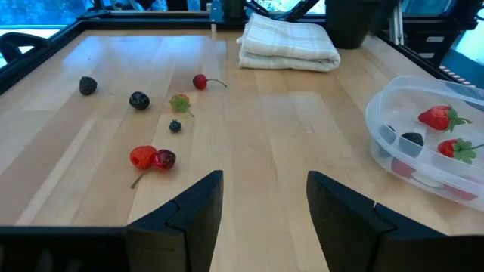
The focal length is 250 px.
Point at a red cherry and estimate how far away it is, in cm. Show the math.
Location: (165, 157)
Edge pixels: (154, 160), (175, 160)
Size in pixels = 175 - 154 = 21 px
Actual size ~ 2.1 cm
Depth = focal length * actual size / size in pixels = 250 * 2.1 / 21 = 25.0 cm
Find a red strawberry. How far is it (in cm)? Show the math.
Location: (441, 118)
Edge pixels: (444, 130), (445, 105)
Size in pixels = sqrt((445 - 444)**2 + (130 - 105)**2) = 25 px
Actual size ~ 3.2 cm
Depth = focal length * actual size / size in pixels = 250 * 3.2 / 25 = 32.0 cm
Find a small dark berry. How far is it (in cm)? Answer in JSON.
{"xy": [138, 98], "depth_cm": 32.5}
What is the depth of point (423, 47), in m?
0.64
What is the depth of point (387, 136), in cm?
24.8
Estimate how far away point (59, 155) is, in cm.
26.6
